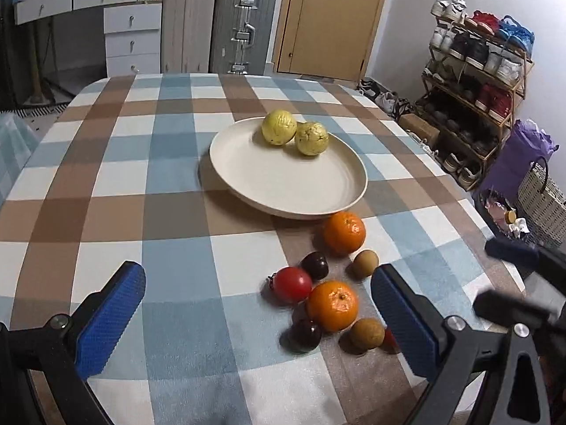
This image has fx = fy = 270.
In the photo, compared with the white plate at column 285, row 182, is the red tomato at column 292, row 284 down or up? Down
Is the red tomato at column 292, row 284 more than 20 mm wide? Yes
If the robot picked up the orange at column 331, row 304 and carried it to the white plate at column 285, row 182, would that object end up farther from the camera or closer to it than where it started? Farther
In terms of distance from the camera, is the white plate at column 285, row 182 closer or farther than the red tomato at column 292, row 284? Farther
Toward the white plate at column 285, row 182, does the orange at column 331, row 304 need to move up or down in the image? Up
